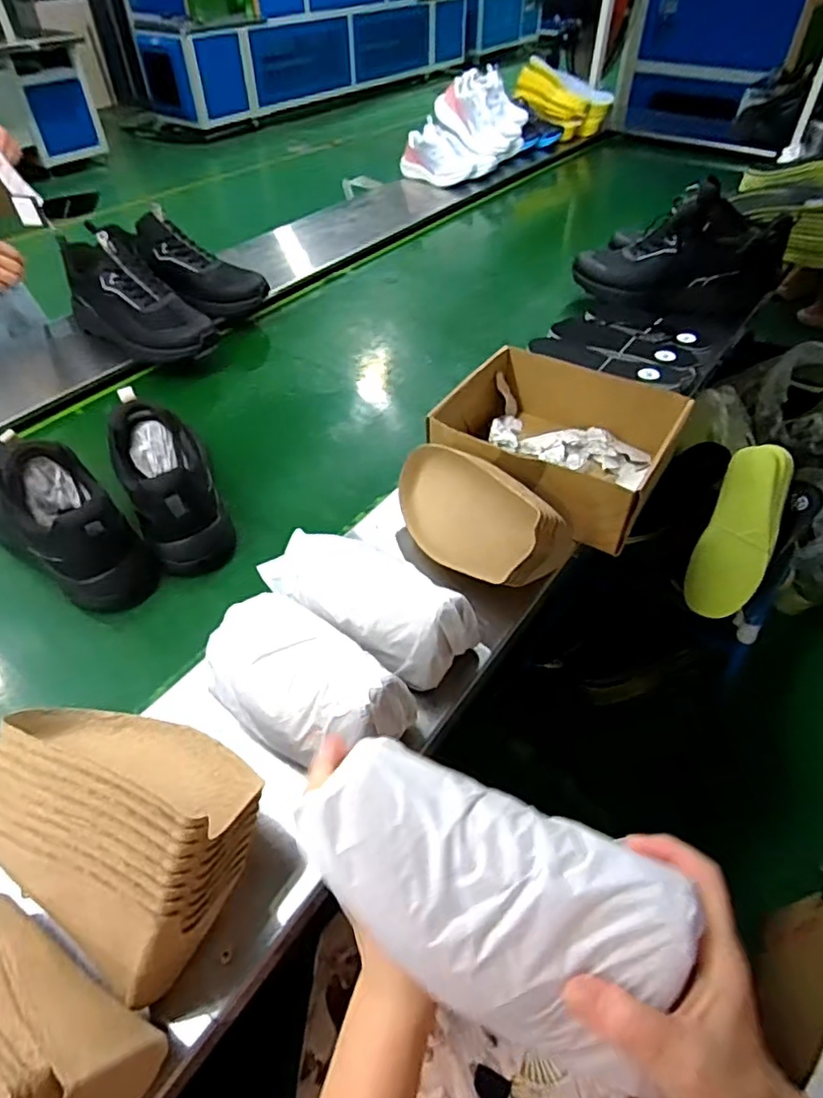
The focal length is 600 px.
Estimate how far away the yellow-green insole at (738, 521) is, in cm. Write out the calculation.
Edge pixels: (776, 445), (706, 618)
Actual size across the view ≈ 29.9 cm
Size in pixels = √((776 - 706)² + (618 - 445)²) = 187 px
Depth = focal length × actual size / size in pixels = 600 × 29.9 / 187 = 95.9 cm
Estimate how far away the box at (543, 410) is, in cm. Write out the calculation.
Edge pixels: (442, 399), (642, 509)
Actual size across the view ≈ 29.4 cm
Size in pixels = √((642 - 442)² + (509 - 399)²) = 228 px
Depth = focal length × actual size / size in pixels = 600 × 29.4 / 228 = 77.4 cm
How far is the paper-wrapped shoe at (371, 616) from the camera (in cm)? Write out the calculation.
Edge pixels: (294, 531), (465, 654)
Actual size across the view ≈ 20.9 cm
Size in pixels = √((465 - 294)² + (654 - 531)²) = 211 px
Depth = focal length × actual size / size in pixels = 600 × 20.9 / 211 = 59.4 cm
